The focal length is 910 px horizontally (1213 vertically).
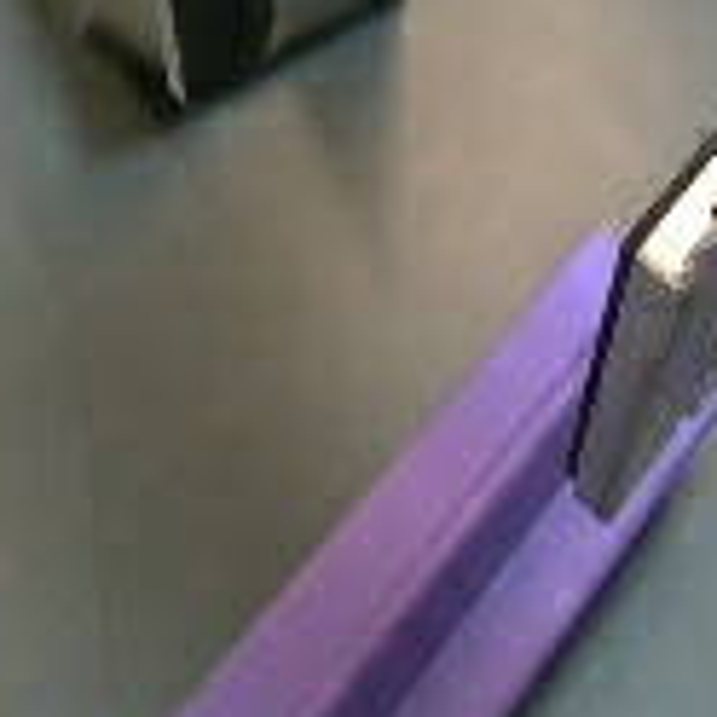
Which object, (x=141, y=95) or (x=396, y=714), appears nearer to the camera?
(x=396, y=714)

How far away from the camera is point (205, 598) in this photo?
20.1 cm

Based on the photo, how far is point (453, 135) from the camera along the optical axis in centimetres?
26.8

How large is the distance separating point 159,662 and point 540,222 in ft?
0.446

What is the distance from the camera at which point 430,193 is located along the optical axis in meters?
0.258

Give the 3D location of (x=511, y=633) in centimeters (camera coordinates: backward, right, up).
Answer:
(-17.1, 2.9, -3.9)

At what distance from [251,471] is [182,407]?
0.89 inches

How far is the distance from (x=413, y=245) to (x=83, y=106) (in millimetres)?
105

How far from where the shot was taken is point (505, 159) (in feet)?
0.867

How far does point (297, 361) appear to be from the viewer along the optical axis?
0.230 metres

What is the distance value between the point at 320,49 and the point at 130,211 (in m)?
0.074

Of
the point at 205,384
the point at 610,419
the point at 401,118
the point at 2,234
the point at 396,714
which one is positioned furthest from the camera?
the point at 401,118

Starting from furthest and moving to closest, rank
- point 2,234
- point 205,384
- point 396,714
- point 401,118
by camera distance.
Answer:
point 401,118
point 2,234
point 205,384
point 396,714

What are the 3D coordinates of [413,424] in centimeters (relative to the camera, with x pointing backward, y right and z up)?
(-22.3, 1.4, -1.2)

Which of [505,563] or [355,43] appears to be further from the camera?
[355,43]

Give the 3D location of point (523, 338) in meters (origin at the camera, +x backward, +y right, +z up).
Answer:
(-0.199, 0.036, 0.003)

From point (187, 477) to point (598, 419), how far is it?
0.370 feet

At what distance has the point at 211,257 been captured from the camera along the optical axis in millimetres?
245

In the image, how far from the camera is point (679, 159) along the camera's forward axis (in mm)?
265

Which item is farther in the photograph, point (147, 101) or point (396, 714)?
point (147, 101)

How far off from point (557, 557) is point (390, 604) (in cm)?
3.8

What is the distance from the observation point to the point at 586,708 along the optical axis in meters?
0.191

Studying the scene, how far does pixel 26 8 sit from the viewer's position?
29.0 centimetres
